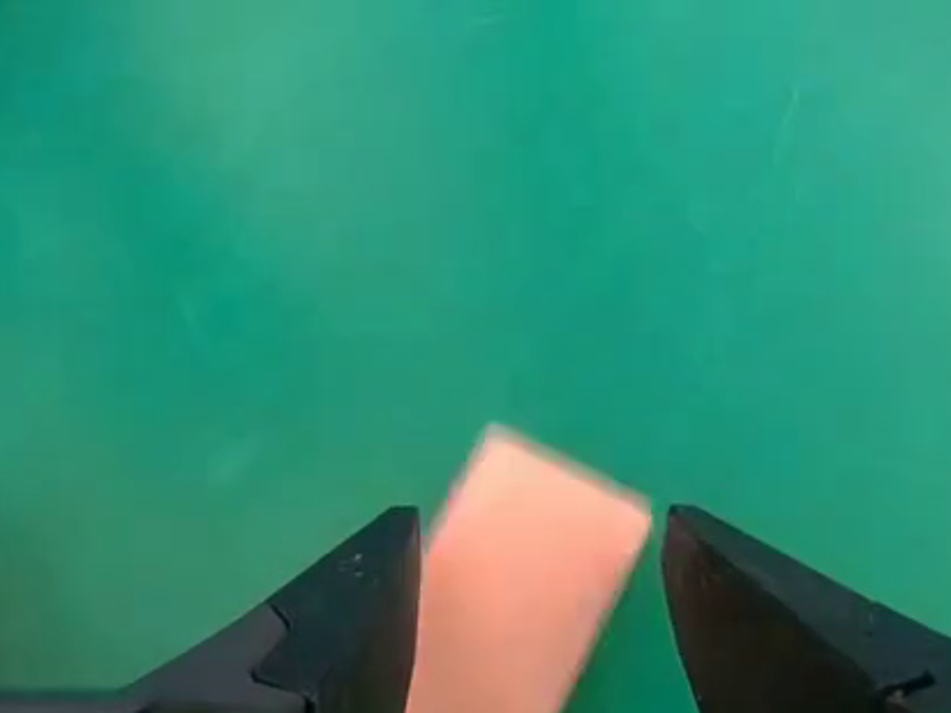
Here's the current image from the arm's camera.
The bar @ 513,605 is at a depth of 11.2 cm.
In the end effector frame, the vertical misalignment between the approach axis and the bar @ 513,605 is 0.9 cm down.
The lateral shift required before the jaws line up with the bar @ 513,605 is 0.4 cm left.
